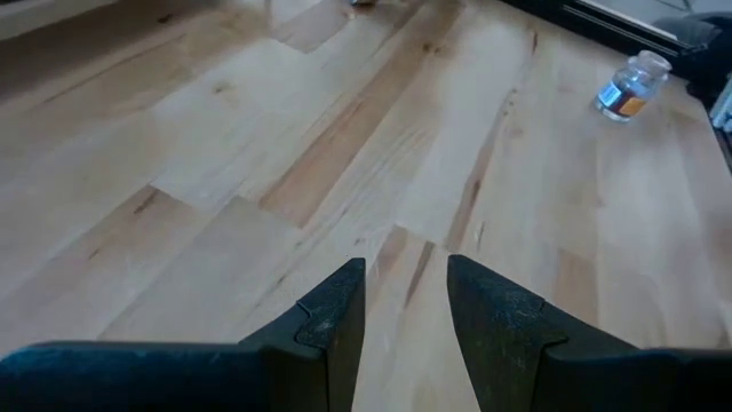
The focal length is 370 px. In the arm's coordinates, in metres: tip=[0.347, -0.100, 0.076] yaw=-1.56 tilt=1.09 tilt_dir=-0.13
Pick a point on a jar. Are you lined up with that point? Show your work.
Jar: at (626, 93)
Going straight down, the gripper lands at: (344, 364)
Error right in the image ≈ 0.259 m
Error up in the image ≈ 0.265 m
Image right, in the arm's axes = (cos(yaw), sin(yaw)) = (cos(-1.56), sin(-1.56)) = (0.011, -1.000)
Image up, in the arm's axes = (-sin(yaw), cos(yaw)) = (1.000, 0.011)
Move = error right × image right + error up × image up = 0.259 × (0.011, -1.000) + 0.265 × (1.000, 0.011) = (0.268, -0.256) m
Target = tip + move = (0.347, -0.100) + (0.268, -0.256) = (0.615, -0.356) m
Distance to move = √(0.268² + (-0.256)²) = 0.371 m
Lined up (within 0.02 m)? 0.371 ≥ 0.02, so no
